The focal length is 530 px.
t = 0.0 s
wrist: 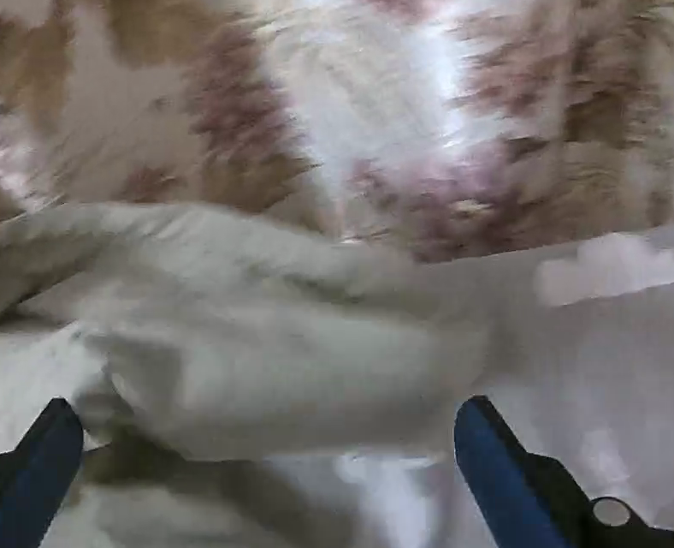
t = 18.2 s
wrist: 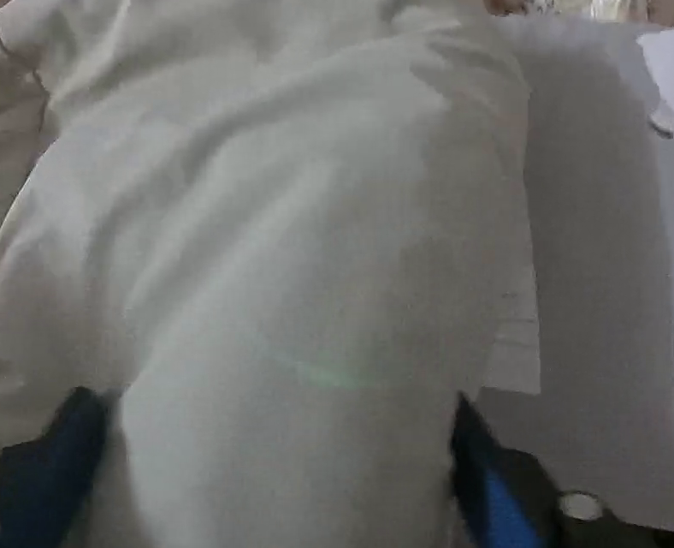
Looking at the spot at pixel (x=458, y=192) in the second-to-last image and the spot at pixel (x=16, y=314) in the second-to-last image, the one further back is the spot at pixel (x=458, y=192) in the second-to-last image.
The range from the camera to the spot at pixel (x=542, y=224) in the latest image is eighteen centimetres.
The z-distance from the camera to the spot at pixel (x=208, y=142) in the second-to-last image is thirty-three centimetres.
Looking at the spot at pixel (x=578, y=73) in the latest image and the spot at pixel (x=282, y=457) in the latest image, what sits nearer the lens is the spot at pixel (x=282, y=457) in the latest image.
